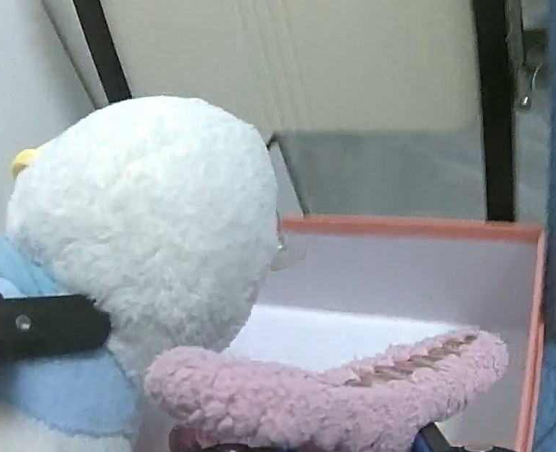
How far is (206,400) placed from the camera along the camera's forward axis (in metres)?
0.101

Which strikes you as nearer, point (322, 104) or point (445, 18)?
point (445, 18)

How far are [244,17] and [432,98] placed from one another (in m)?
0.147

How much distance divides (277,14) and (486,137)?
0.549 feet

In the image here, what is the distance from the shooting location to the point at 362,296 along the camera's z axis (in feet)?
1.402

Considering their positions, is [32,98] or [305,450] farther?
[32,98]

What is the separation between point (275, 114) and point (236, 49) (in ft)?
0.195

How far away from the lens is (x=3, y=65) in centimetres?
49.3

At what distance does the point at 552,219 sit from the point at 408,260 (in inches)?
4.48

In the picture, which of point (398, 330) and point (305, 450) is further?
point (398, 330)

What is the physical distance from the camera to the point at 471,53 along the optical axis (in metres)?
0.315

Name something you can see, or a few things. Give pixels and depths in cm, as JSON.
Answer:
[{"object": "pink fuzzy plush", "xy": [334, 400], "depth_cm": 10.5}]

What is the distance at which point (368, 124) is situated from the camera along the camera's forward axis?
0.379 m

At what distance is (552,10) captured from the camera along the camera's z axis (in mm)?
250

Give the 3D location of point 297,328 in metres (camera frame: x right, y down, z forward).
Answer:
(0.017, 0.093, 0.483)

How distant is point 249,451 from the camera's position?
0.098 metres

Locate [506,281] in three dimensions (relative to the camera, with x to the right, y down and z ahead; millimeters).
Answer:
(159, 36, 352)

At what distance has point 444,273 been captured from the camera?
14.88 inches
